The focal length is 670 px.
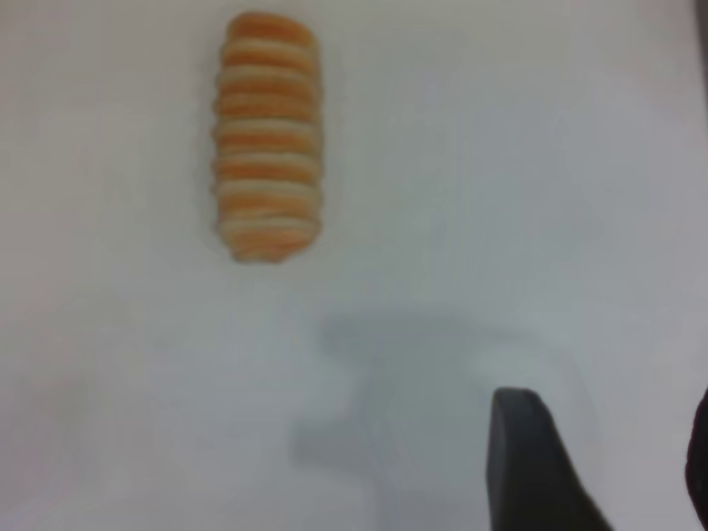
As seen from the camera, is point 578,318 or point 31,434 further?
point 578,318

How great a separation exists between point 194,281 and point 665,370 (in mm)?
297

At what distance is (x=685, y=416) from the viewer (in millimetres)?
423

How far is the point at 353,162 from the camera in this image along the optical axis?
42.2cm

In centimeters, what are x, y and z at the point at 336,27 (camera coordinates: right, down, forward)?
(-0.7, -15.6, 43.3)

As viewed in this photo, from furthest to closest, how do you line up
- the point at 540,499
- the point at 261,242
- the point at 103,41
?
the point at 103,41 → the point at 261,242 → the point at 540,499

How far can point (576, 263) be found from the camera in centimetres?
42.9

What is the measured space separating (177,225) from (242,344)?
0.08 m

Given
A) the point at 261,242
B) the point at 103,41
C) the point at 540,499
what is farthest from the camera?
the point at 103,41

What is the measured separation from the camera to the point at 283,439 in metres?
0.40

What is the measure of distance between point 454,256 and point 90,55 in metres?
0.25

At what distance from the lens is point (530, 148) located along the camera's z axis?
43.6 centimetres

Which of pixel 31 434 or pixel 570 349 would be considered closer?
pixel 31 434

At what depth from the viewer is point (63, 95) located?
1.339 ft

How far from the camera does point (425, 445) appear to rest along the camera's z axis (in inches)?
15.88

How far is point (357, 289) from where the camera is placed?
41.1 cm

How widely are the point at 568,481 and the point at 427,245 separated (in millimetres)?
329

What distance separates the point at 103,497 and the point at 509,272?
273 millimetres

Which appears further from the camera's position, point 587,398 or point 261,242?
point 587,398

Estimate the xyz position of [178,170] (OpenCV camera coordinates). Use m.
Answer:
(-0.103, -0.061, 0.409)

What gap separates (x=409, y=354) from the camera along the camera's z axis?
1.344 feet

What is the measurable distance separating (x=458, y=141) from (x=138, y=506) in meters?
0.29

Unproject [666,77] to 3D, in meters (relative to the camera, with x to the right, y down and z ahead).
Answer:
(0.212, -0.129, 0.453)
